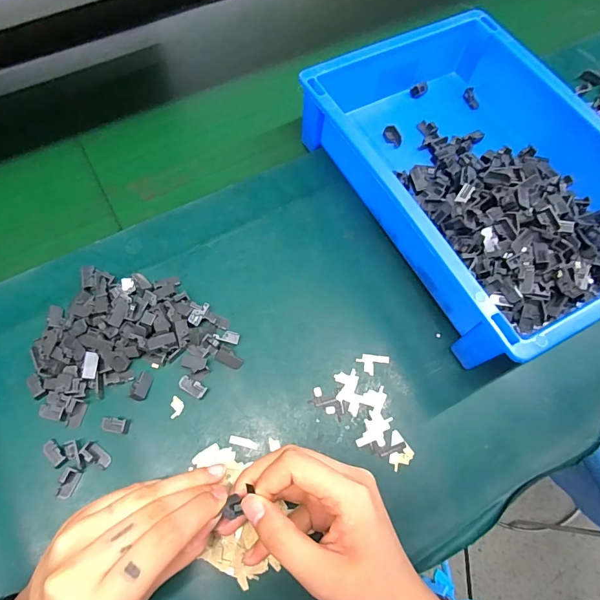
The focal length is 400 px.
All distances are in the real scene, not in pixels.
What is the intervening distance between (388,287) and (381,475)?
158mm

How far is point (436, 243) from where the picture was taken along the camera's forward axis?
0.311 meters

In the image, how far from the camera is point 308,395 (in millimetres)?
319

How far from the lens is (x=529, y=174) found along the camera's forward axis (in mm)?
395

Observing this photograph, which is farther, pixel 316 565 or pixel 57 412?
pixel 57 412

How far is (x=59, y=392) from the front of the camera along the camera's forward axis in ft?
0.953

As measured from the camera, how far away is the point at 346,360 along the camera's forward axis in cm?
33.3

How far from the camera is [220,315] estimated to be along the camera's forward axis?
33.6 centimetres

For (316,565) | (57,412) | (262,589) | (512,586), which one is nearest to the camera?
(316,565)

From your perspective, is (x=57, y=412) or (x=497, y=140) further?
(x=497, y=140)

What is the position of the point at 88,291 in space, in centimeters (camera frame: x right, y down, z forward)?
(-17.8, -0.7, 32.6)

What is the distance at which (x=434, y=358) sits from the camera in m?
0.344

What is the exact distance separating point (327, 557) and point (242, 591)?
0.298 feet

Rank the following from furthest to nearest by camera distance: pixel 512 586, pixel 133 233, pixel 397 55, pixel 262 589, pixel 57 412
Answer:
pixel 512 586
pixel 397 55
pixel 133 233
pixel 57 412
pixel 262 589

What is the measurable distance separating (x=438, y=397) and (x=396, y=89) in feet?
1.055

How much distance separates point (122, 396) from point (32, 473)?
0.081 metres

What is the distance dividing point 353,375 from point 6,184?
0.374m

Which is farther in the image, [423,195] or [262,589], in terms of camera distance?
[423,195]

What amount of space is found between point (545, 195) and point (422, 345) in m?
0.175

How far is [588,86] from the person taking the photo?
47.8cm

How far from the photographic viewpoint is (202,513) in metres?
0.211

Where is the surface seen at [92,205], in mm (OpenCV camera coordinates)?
(-199, -89, 378)

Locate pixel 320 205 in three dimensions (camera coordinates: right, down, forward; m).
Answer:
(0.018, -0.088, 0.391)
